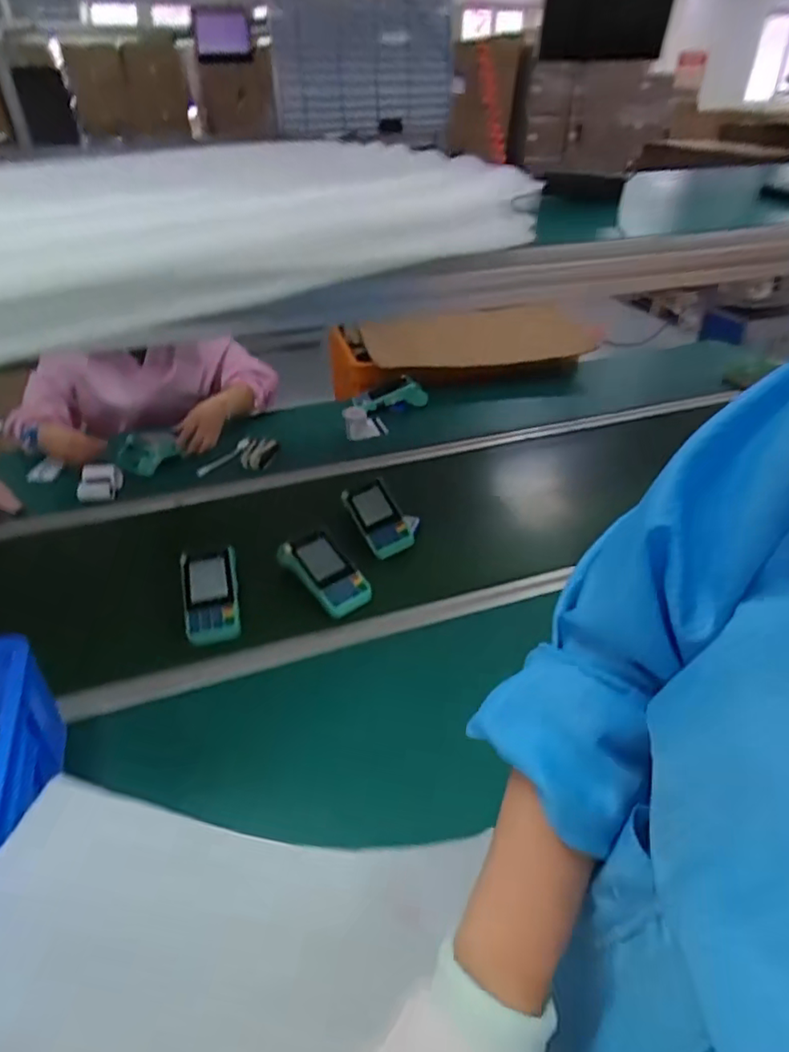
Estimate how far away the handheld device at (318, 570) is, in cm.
89.9
